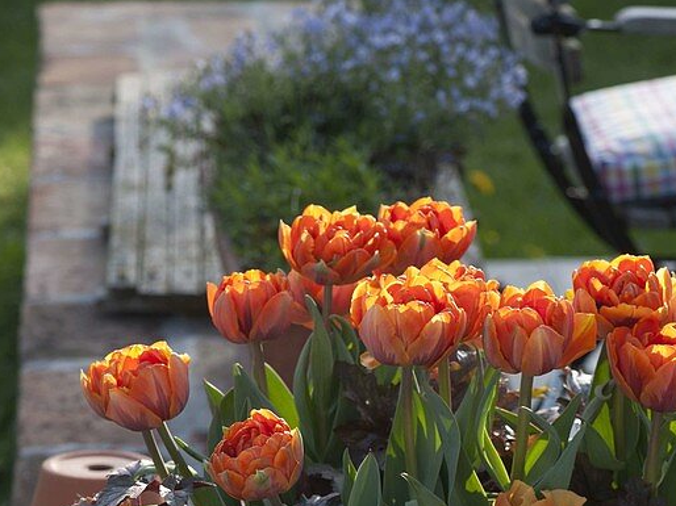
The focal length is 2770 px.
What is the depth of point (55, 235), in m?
3.113
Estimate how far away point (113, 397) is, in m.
1.646
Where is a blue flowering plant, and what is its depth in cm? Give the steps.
Pixel: (343, 105)
Opposite edges: (175, 154), (496, 36)
Span in pixels = sqrt((496 - 175)^2 + (154 - 36)^2) = 342 px
Real span: about 35.0 cm
Depth = focal length * real span / span in pixels = 2770 * 35.0 / 342 = 283.5 cm
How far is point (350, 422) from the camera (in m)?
1.750
